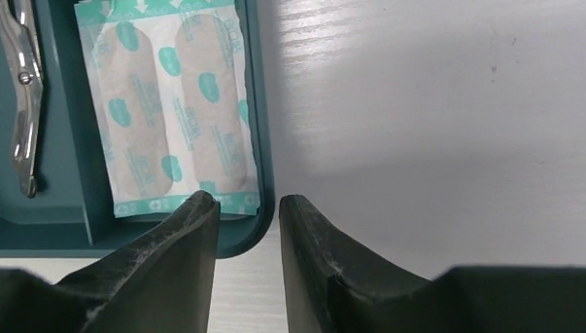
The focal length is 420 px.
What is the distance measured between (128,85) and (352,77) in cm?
8.9

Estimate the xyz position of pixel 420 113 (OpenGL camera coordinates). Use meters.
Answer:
(0.048, 0.020, -0.163)

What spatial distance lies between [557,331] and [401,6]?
142 mm

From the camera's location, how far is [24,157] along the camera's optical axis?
185 millimetres

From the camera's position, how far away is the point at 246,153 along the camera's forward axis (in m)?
0.166

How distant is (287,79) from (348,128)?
0.031 m

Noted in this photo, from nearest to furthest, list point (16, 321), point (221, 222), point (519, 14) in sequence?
1. point (16, 321)
2. point (519, 14)
3. point (221, 222)

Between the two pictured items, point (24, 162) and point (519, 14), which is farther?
point (24, 162)

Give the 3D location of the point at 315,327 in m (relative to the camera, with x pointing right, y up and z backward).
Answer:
(0.004, -0.027, -0.072)

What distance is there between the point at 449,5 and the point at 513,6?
0.070 feet

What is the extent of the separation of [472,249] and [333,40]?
9.9 centimetres

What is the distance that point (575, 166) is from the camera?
161 mm

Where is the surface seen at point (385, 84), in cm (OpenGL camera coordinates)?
(3.5, 3.1, -16.2)

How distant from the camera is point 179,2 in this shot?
6.12 inches

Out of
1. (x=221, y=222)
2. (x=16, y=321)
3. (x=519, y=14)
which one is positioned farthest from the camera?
(x=221, y=222)

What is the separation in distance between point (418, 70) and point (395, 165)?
37 mm

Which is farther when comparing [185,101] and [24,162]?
[24,162]

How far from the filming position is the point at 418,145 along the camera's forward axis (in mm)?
166

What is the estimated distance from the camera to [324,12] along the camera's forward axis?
0.158m

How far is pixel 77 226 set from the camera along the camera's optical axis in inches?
7.35

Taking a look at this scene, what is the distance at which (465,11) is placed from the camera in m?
0.153

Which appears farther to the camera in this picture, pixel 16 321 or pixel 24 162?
pixel 24 162

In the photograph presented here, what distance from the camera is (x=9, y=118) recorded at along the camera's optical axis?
18.4 cm
